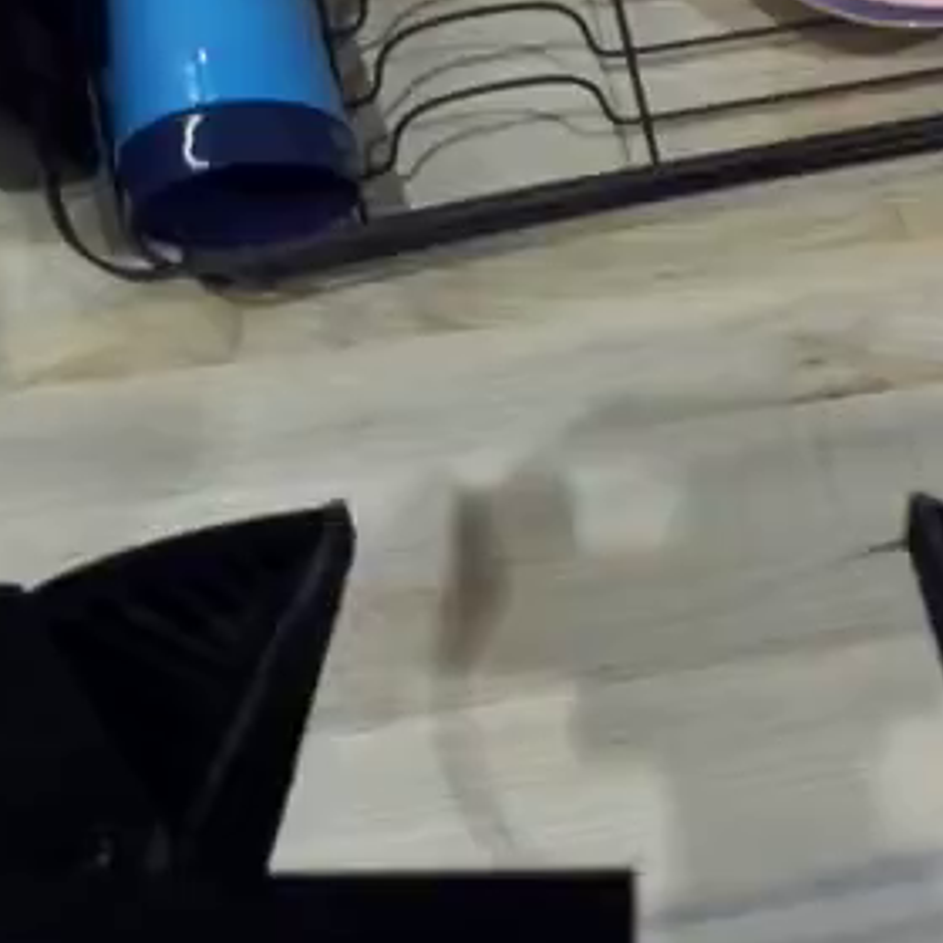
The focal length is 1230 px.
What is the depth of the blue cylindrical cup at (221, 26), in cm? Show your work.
Physical size ≈ 7.0 cm
Opposite edges: (97, 47), (320, 10)
Size in pixels = √((320 − 97)² + (47 − 10)²) = 226 px
Distance = focal length × physical size ÷ size in pixels = 1230 × 7.0 ÷ 226 = 38.1 cm
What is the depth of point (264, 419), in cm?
45.0
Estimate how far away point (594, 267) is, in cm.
46.5
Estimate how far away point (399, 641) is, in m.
0.445
